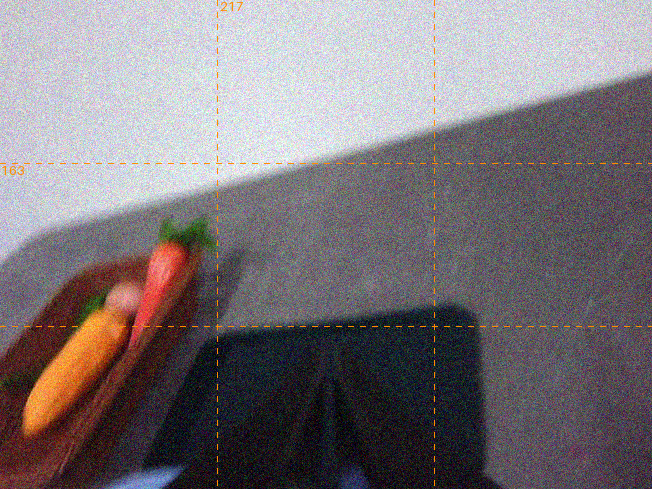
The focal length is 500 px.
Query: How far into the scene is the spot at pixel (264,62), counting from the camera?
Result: approximately 73.7 cm
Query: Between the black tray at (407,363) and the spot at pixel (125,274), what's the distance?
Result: approximately 37.8 cm
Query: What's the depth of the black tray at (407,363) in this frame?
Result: approximately 39.9 cm
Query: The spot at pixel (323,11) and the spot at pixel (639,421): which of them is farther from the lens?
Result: the spot at pixel (323,11)
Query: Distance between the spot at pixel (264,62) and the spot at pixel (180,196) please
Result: approximately 30.4 cm
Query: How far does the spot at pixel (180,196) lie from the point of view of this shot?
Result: approximately 90.7 cm
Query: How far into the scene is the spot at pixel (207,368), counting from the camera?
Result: approximately 48.1 cm
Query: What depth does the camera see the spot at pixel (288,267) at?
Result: approximately 58.0 cm
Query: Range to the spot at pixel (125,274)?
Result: approximately 61.0 cm
